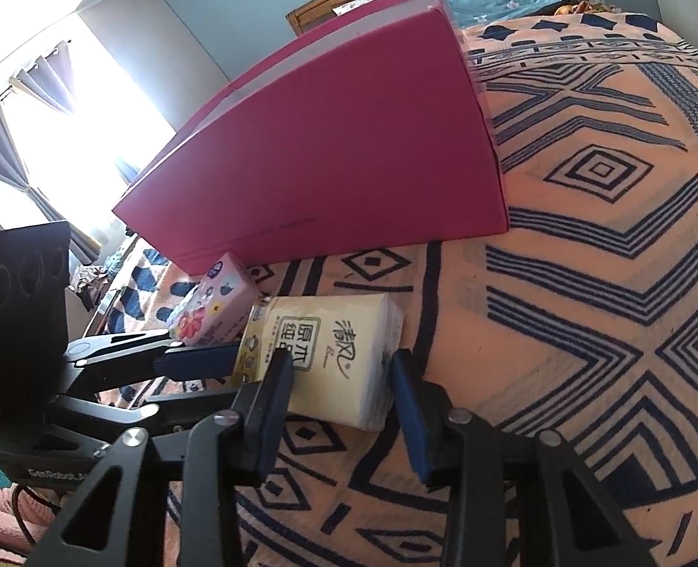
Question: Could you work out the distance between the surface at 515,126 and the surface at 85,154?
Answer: From the surface at 515,126 to the surface at 85,154 it is 271 cm.

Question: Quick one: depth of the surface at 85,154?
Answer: Relative to the camera, the surface at 85,154 sits at a depth of 161 cm.

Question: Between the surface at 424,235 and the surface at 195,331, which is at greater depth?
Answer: In this photo, of the surface at 424,235 and the surface at 195,331, the more distant one is the surface at 195,331.

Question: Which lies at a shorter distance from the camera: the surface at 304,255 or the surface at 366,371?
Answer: Of the surface at 304,255 and the surface at 366,371, nearest the camera position is the surface at 366,371.

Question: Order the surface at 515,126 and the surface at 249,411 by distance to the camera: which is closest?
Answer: In the comparison between the surface at 515,126 and the surface at 249,411, the closer to the camera is the surface at 249,411.

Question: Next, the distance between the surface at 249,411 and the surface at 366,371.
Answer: Going straight from the surface at 249,411 to the surface at 366,371 covers 5 cm.

